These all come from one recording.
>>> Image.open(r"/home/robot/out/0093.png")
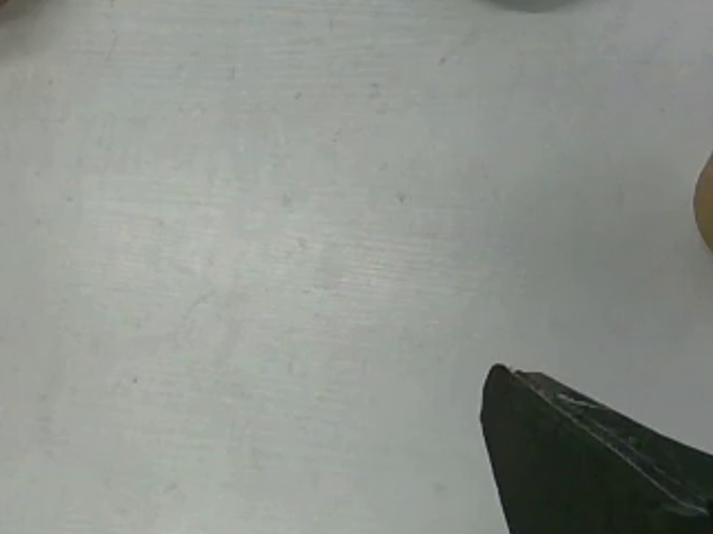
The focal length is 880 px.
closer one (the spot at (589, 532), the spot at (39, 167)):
spot at (589, 532)
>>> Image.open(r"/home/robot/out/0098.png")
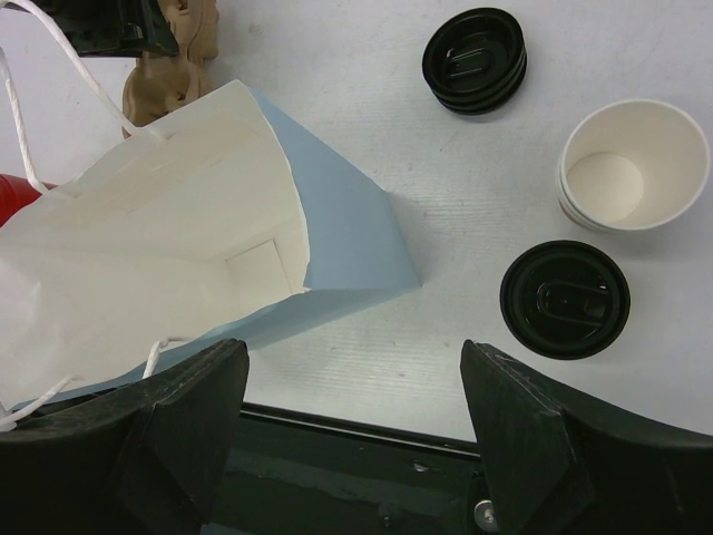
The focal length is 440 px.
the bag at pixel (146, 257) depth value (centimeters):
39.2
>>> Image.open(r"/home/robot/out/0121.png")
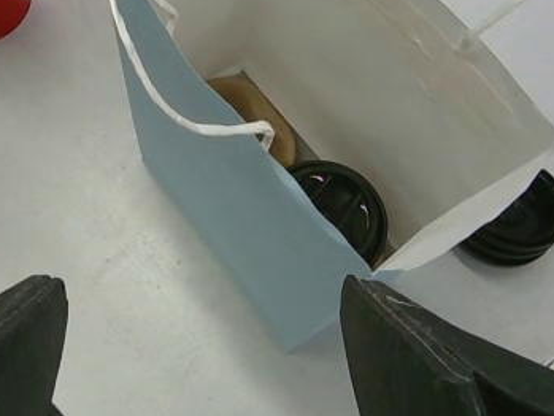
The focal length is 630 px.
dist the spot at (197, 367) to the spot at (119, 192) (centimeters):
16.2
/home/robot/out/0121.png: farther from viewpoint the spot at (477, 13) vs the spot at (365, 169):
spot at (477, 13)
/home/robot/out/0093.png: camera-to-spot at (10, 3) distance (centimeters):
45.0
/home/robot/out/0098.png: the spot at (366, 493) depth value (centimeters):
46.7
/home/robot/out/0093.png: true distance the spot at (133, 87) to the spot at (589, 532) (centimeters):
36.9
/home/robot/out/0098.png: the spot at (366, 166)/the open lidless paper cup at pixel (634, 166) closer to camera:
open lidless paper cup at pixel (634, 166)
